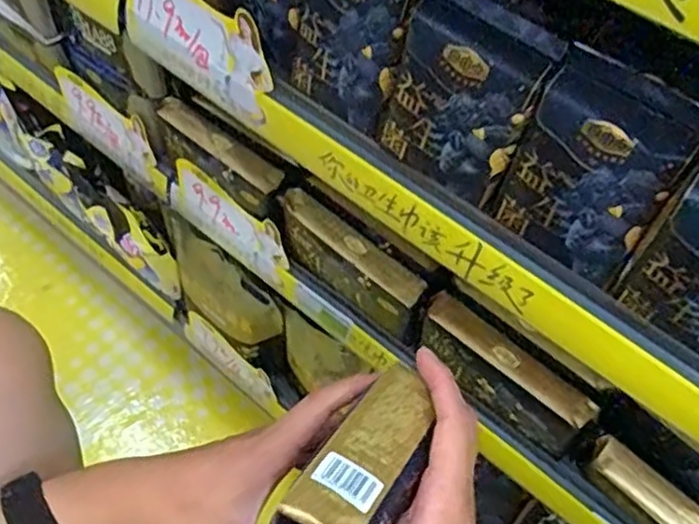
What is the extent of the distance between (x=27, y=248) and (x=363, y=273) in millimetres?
855

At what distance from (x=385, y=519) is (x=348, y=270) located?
1.123 feet

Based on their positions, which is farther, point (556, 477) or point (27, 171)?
point (27, 171)

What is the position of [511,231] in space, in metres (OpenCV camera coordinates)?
(0.111, -0.021, 0.467)

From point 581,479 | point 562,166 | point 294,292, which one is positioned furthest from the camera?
point 294,292

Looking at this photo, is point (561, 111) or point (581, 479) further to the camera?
point (581, 479)

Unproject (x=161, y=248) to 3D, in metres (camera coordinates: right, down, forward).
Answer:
(-0.242, -0.017, 0.880)

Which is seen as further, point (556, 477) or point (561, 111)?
point (556, 477)

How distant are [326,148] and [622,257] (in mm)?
237

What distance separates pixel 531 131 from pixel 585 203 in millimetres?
54

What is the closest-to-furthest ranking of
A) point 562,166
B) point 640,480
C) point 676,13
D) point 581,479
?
point 676,13 < point 562,166 < point 640,480 < point 581,479

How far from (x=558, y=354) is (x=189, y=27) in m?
0.419

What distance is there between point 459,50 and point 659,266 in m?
0.168

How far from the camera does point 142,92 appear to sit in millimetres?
759

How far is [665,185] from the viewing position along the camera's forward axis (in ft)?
1.219

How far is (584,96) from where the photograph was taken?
378 millimetres

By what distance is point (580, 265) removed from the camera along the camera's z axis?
43.9 centimetres

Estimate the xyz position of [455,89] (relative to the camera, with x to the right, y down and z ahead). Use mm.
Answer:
(65, -105, 415)

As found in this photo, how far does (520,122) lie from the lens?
0.409 meters

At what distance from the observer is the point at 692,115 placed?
0.364 metres

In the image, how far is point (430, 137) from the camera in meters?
0.450

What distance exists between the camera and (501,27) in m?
0.398

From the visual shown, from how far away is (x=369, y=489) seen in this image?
345 millimetres
